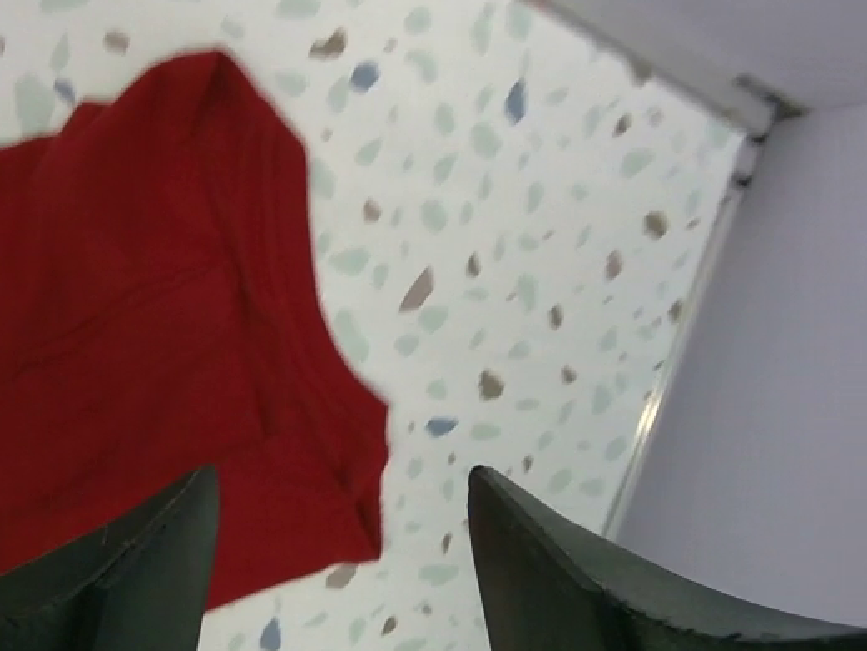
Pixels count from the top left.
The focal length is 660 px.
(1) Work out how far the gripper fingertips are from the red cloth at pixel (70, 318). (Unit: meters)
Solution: ~0.201 meters.
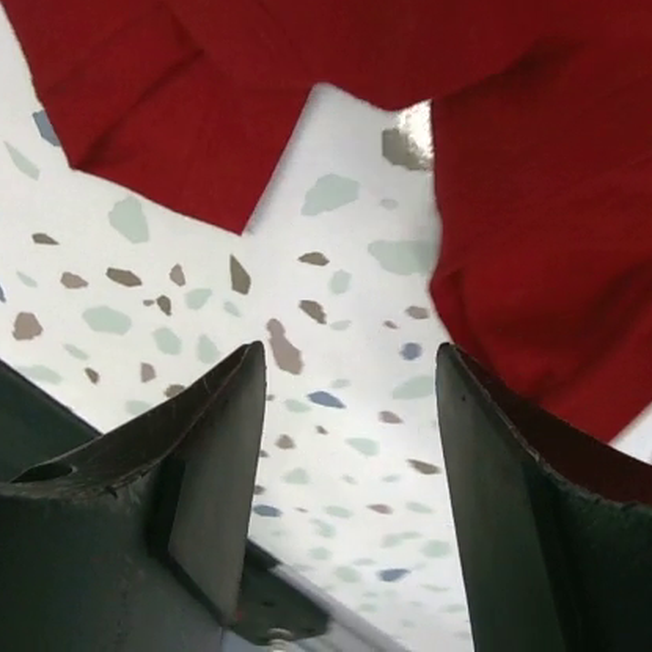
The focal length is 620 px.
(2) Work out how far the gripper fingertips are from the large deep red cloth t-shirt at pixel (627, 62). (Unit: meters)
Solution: ~0.103 meters.
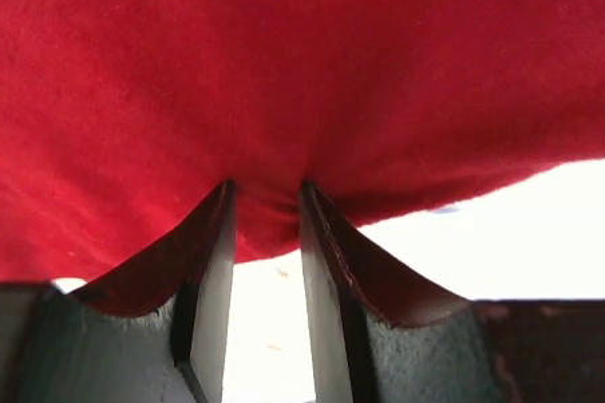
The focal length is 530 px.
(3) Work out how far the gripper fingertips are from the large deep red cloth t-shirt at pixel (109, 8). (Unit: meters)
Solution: ~0.069 meters.
